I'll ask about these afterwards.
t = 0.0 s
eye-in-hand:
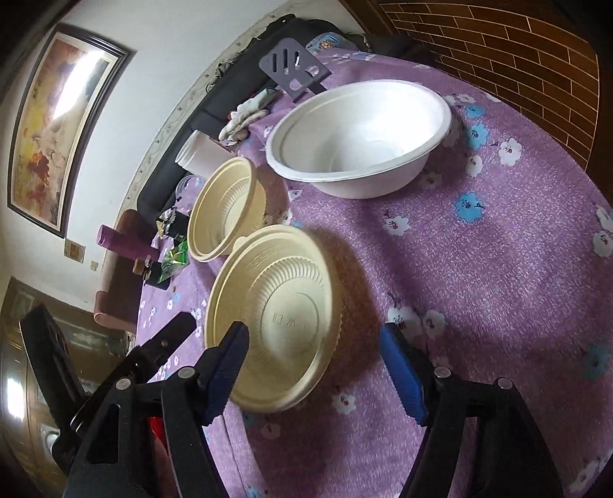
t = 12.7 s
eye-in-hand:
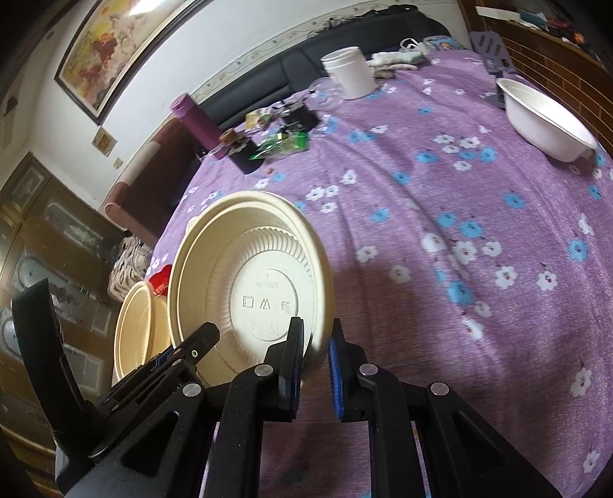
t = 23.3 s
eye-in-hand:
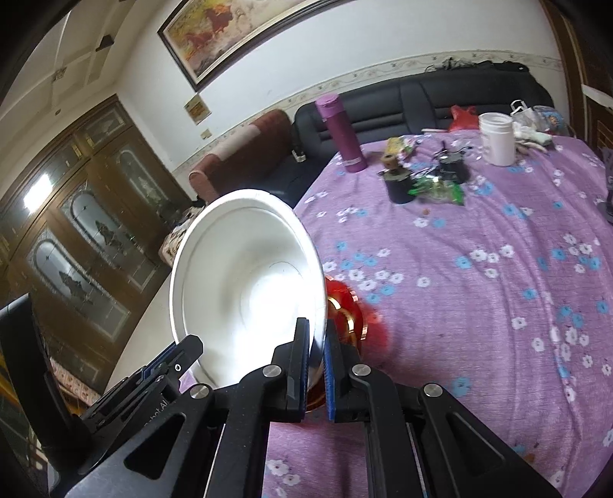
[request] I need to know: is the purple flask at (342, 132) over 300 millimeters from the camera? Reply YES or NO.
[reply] YES.
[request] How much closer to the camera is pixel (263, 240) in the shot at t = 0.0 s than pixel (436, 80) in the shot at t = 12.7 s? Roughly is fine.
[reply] 97 millimeters.
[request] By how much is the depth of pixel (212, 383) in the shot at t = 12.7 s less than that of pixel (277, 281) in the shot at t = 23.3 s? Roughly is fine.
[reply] 41 millimeters.
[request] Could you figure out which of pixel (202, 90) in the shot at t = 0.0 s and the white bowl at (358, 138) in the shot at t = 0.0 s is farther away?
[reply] Pixel (202, 90) in the shot at t = 0.0 s.
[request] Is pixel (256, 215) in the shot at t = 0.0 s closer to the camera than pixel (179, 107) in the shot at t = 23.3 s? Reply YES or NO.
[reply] YES.
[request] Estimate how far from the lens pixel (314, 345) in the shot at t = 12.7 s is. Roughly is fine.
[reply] About 101 millimeters.
